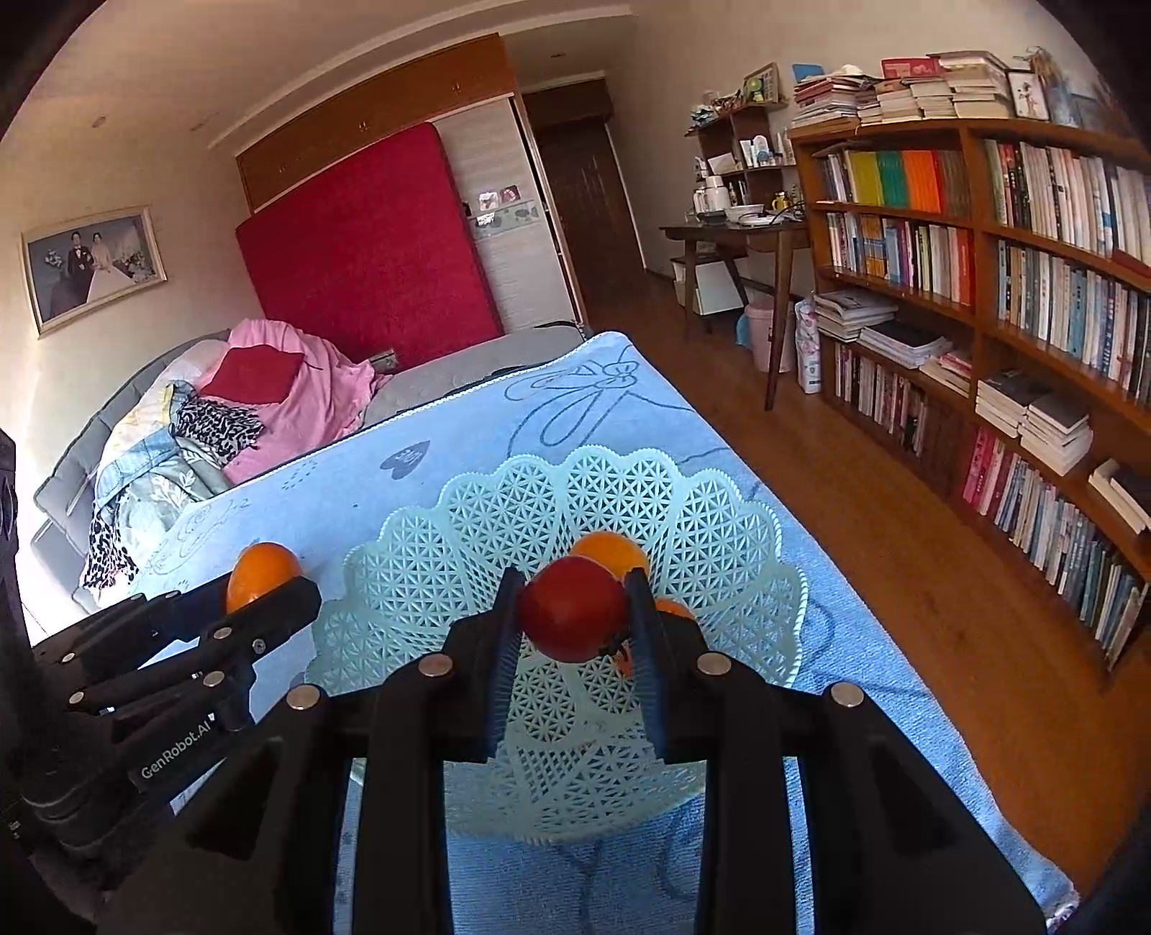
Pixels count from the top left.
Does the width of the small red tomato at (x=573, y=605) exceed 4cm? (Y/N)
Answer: N
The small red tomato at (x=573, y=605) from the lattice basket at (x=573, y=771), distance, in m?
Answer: In the real scene, the small red tomato at (x=573, y=605) and the lattice basket at (x=573, y=771) are separated by 0.10m, point to point.
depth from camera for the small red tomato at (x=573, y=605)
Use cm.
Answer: Measured from the camera, the small red tomato at (x=573, y=605) is 11cm away.
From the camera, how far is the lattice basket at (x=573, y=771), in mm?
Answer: In this image, the depth of the lattice basket at (x=573, y=771) is roughly 149mm.
